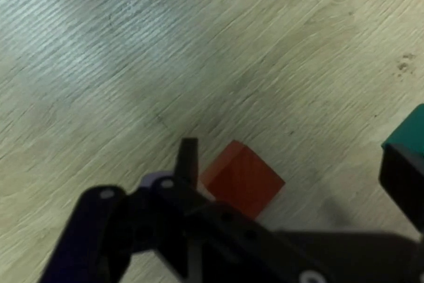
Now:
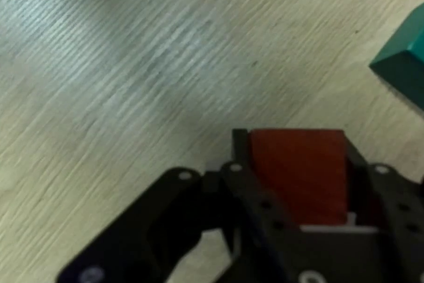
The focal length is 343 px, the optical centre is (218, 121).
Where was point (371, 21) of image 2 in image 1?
[387, 108]
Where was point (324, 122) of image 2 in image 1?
[340, 189]
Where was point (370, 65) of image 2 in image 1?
[382, 145]
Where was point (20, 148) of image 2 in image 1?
[71, 190]
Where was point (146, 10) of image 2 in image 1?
[203, 73]
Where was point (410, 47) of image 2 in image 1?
out of view
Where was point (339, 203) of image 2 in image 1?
moved
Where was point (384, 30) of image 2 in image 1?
[396, 117]
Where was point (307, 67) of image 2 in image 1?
[333, 141]
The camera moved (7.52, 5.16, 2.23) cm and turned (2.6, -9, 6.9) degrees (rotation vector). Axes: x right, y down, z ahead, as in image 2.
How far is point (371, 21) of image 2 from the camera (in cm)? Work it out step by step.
In image 1: (387, 108)
Lens distortion: small
With the camera's turn undone = (387, 108) rotated by (-2.6, 9, -6.9) degrees = (457, 97)
Disparity in x = 457 - 371 = 86 px
Pixels from centre = 457 - 218 = 239 px
Depth = (focal length * move right - pixels from centre * move ahead) / disparity = (343 * 7.52 - 239 * 2.23) / 86 = (2579.36 - 532.97) / 86 = 2046.39 / 86 = 23.8 cm
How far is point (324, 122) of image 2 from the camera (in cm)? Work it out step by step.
In image 1: (340, 189)
Lens distortion: small
With the camera's turn undone = (340, 189) rotated by (-2.6, 9, -6.9) degrees = (415, 191)
Disparity in x = 415 - 324 = 91 px
Pixels from centre = 415 - 218 = 197 px
Depth = (focal length * move right - pixels from centre * move ahead) / disparity = (343 * 7.52 - 197 * 2.23) / 91 = (2579.36 - 439.31) / 91 = 2140.05 / 91 = 23.5 cm
